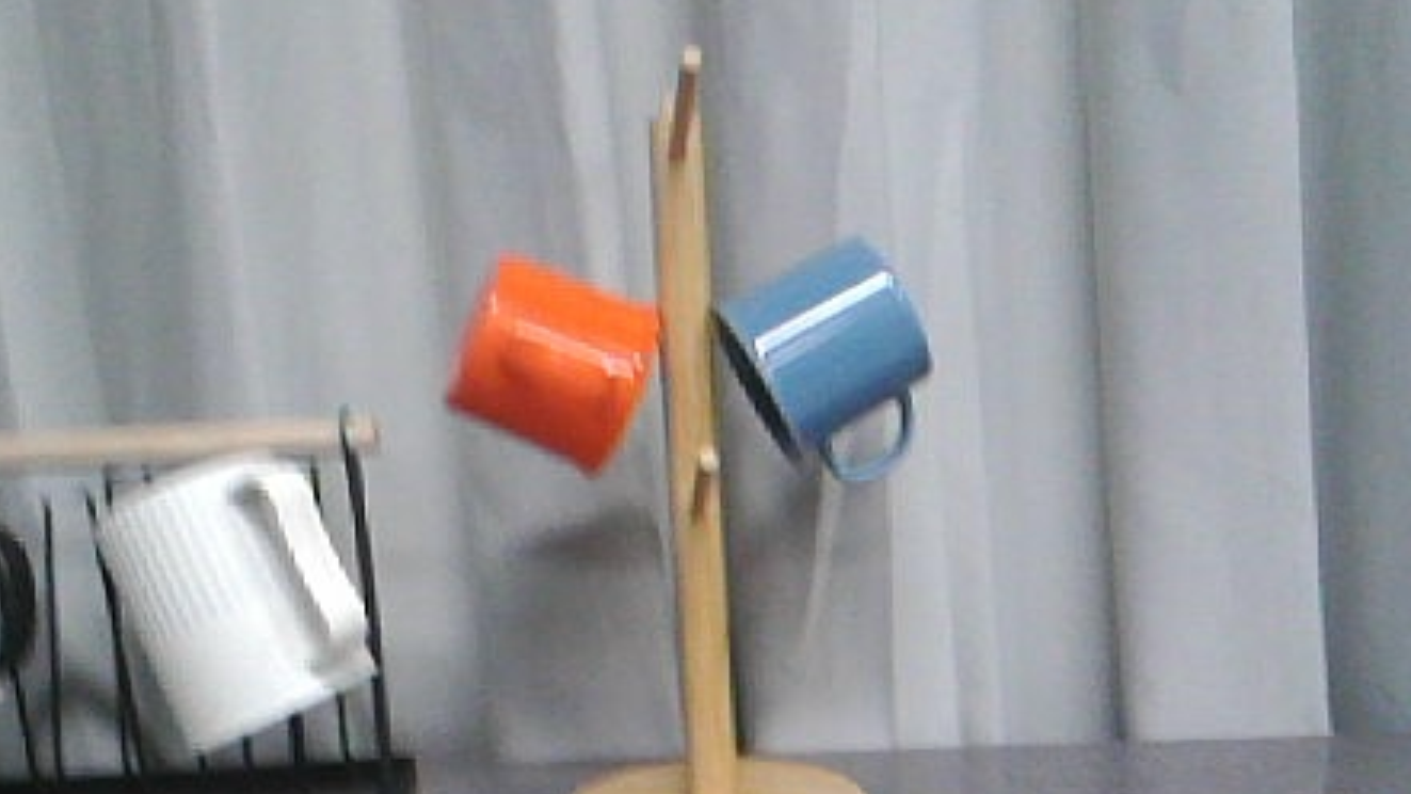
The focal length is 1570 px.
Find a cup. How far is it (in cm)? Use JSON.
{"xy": [827, 347], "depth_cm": 61.7}
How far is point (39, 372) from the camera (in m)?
0.818
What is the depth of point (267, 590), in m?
0.630
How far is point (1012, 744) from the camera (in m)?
0.761
